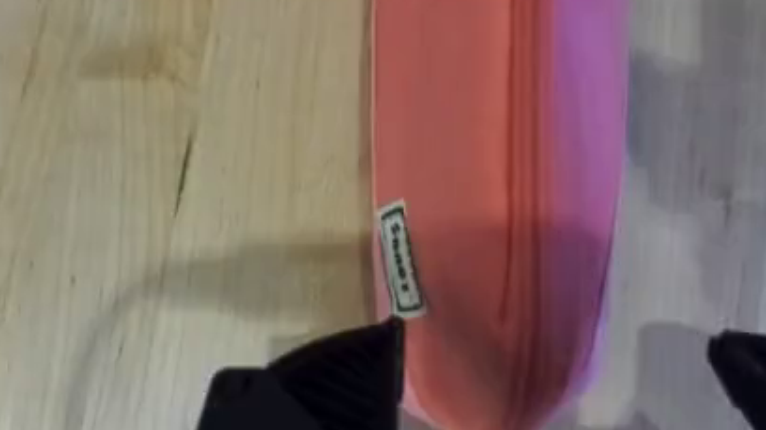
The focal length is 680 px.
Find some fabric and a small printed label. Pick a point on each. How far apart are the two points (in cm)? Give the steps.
Fabric: pixel (500, 30), depth ≈ 19.1 cm
Small printed label: pixel (397, 250), depth ≈ 21.3 cm
Difference across the image ≈ 6.6 cm
Depth difference = 21.3 − 19.1 = 2.2 cm
Straight-line distance = √(difference across the image² + depth difference²) = √(6.6² + 2.2²) = 7.0 cm
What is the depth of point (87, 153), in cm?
26.1
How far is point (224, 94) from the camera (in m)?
0.264
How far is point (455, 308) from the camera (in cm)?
19.7
